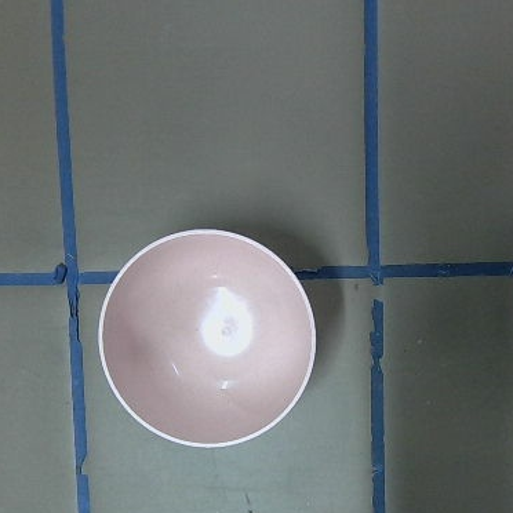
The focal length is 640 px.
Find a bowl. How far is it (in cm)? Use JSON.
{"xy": [208, 337], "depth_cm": 49.6}
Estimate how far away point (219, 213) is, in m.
0.495
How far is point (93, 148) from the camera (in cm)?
49.5
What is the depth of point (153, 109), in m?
0.490
